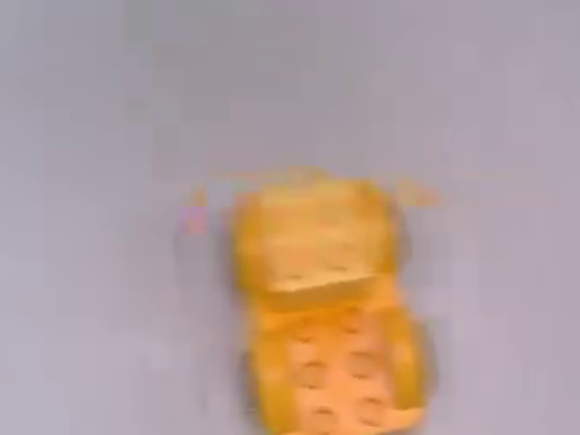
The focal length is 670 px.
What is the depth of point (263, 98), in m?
0.278
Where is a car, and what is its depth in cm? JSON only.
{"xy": [338, 347], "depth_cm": 22.3}
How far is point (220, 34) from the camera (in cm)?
28.7
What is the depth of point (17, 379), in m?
0.235
